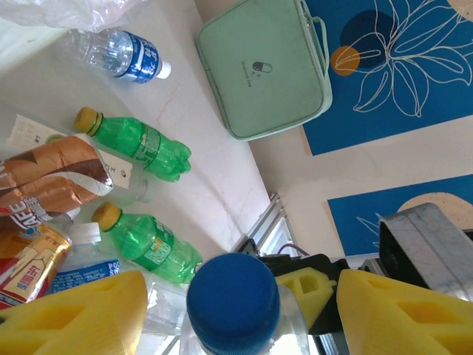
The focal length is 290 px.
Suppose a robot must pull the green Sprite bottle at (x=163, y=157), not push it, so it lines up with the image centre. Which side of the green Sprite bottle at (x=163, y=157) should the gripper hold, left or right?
right
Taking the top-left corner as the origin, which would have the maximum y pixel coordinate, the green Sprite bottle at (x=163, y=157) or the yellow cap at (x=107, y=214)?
the yellow cap
